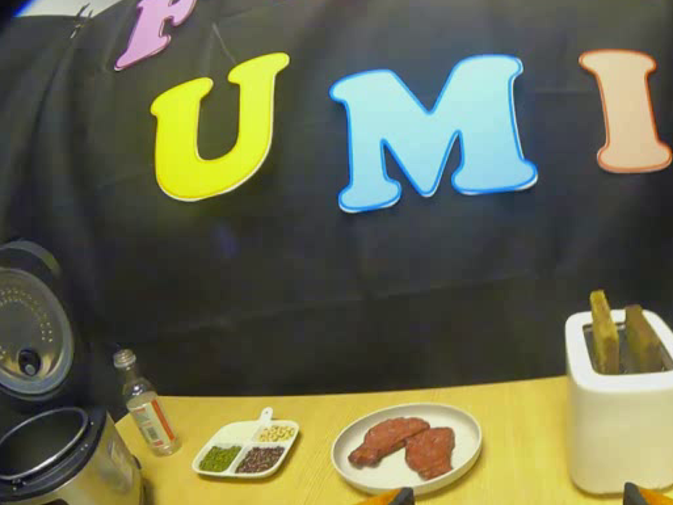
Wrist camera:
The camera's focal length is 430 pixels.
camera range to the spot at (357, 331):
0.802 metres.
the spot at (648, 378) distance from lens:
0.266 metres.
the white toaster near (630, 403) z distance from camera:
0.270 metres.
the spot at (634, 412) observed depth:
0.269 metres.
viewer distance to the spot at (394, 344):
0.787 metres.
